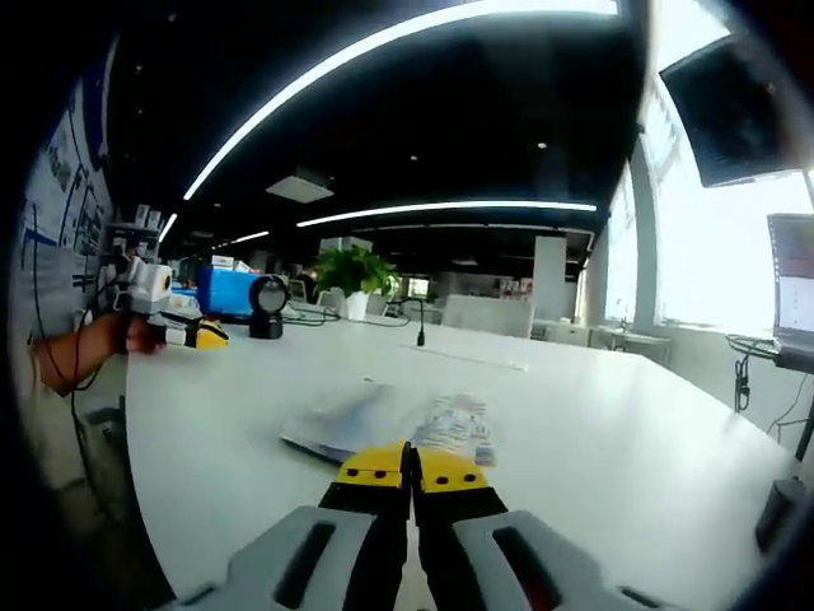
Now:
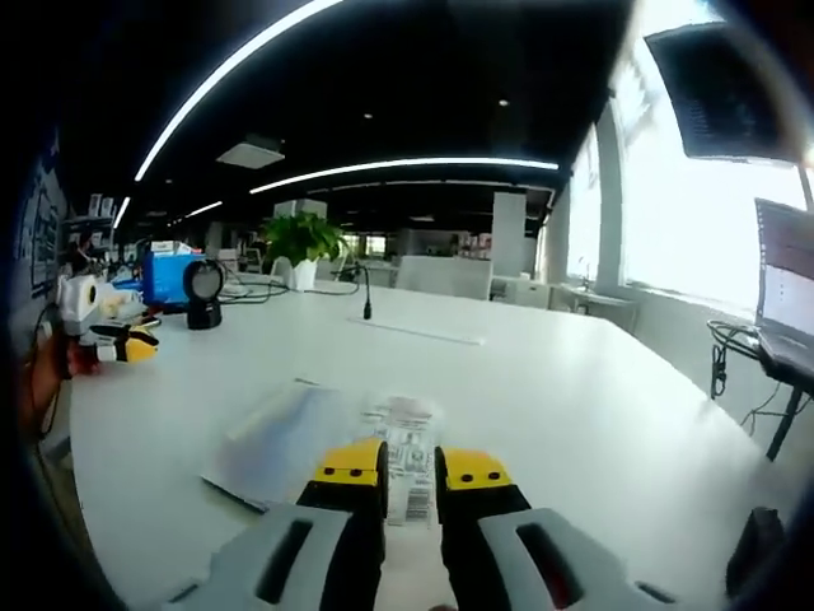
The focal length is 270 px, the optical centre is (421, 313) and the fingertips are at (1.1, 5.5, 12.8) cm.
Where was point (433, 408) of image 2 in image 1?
[478, 419]
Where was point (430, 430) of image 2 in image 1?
[475, 437]
